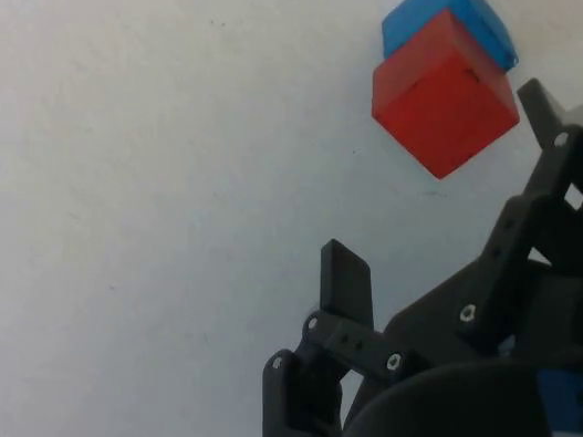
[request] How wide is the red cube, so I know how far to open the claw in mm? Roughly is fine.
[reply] 62
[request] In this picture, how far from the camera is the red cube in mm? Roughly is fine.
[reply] 302
